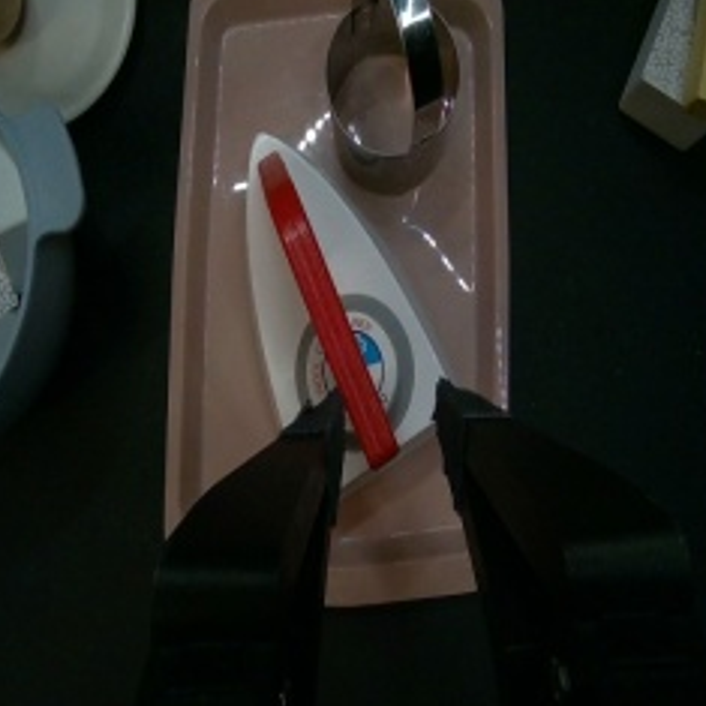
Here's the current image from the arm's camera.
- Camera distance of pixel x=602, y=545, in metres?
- approx. 0.07 metres
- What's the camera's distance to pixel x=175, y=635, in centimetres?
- approx. 7 centimetres
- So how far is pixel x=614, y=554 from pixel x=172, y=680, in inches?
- approx. 3 inches
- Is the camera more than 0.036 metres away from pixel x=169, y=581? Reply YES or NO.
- YES
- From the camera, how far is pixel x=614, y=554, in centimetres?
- approx. 7 centimetres
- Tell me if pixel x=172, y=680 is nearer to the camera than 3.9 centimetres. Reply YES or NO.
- NO
